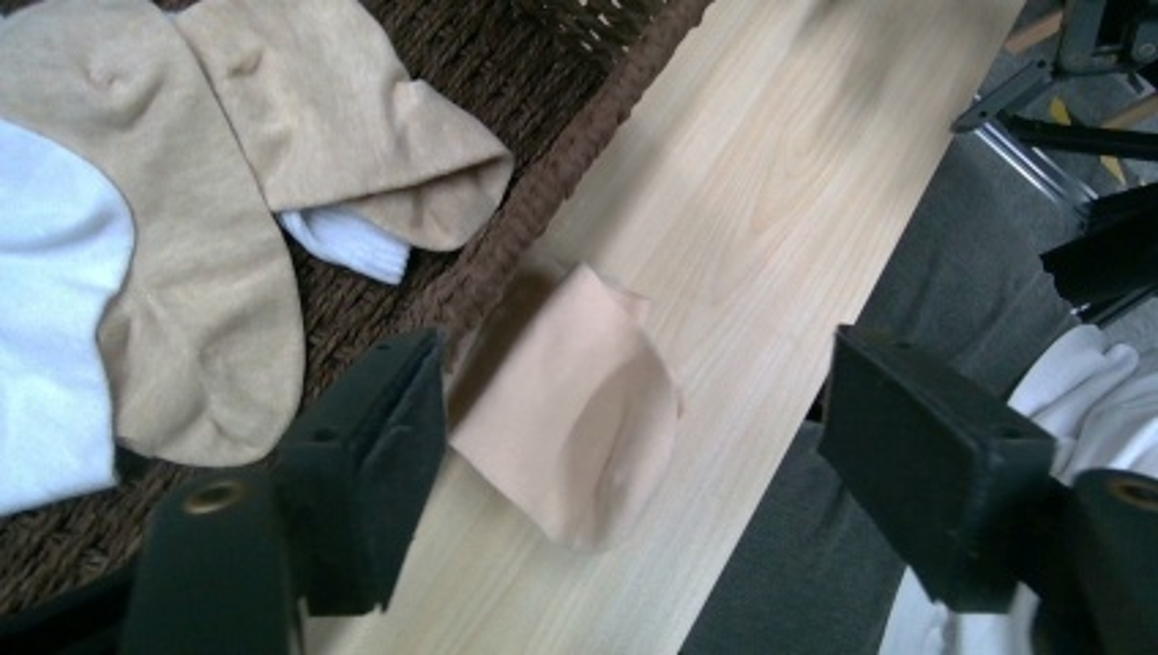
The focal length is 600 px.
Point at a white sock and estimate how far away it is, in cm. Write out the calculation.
Location: (53, 339)
Edge pixels: (68, 151), (68, 498)
Size in the image = 498 − 151 = 347 px
Physical size ≈ 11.1 cm
Depth = focal length × physical size / size in the image = 600 × 11.1 / 347 = 19.2 cm
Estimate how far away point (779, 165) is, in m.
0.299
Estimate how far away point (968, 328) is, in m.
0.401
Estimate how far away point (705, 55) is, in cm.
29.4
